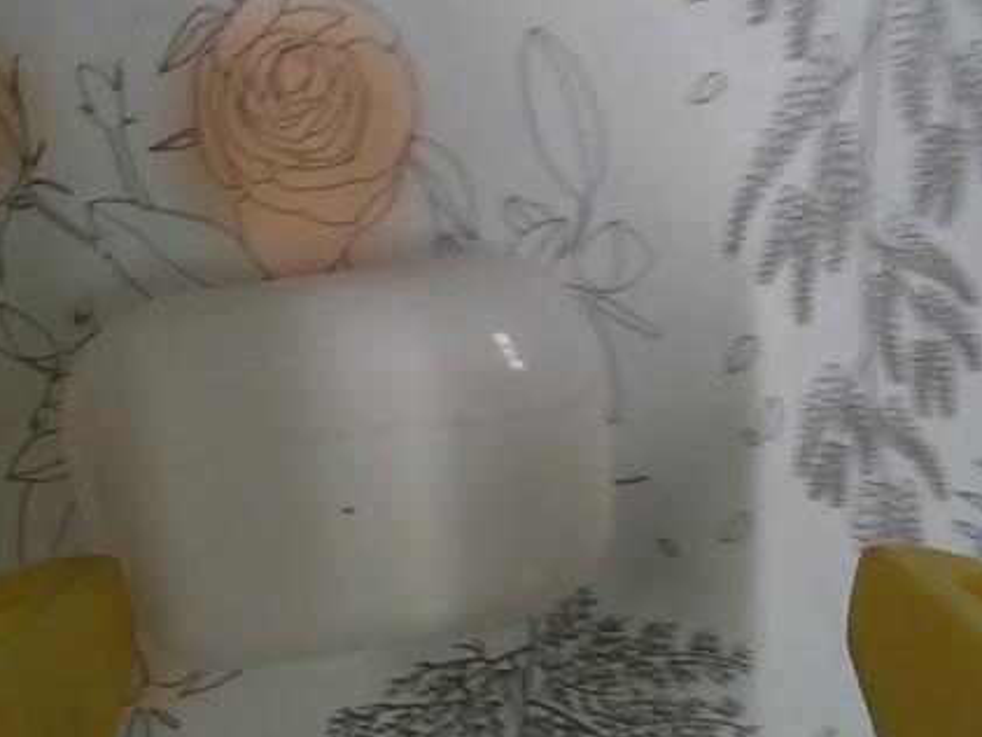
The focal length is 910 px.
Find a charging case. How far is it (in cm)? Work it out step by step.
Location: (339, 458)
Endpoints: (315, 276), (372, 645)
Size in the image = √((372 - 315)² + (645 - 276)²) = 373 px
Actual size ≈ 4.1 cm
Distance = focal length × actual size / size in the image = 910 × 4.1 / 373 = 10.0 cm
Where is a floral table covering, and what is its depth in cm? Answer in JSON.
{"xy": [934, 50], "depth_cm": 11.1}
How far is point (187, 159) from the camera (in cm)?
10.6
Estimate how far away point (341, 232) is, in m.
0.110
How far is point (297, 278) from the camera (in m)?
0.103
